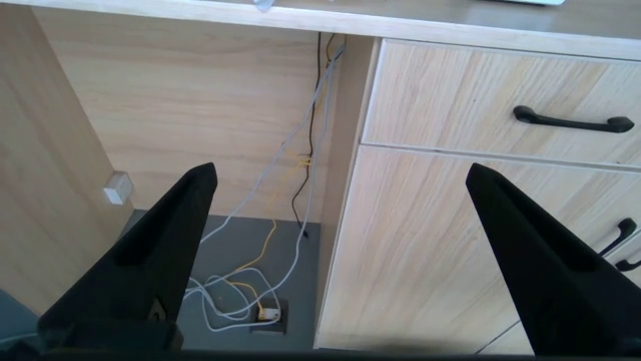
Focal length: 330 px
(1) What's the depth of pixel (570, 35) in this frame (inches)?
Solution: about 11.5in
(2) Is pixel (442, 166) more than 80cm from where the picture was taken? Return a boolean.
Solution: false
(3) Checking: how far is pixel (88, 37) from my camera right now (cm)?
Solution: about 82.6cm
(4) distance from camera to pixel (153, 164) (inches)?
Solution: about 44.2in
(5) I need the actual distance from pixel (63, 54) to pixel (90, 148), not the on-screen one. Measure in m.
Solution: about 0.272m
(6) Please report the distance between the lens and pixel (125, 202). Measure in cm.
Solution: about 122.3cm
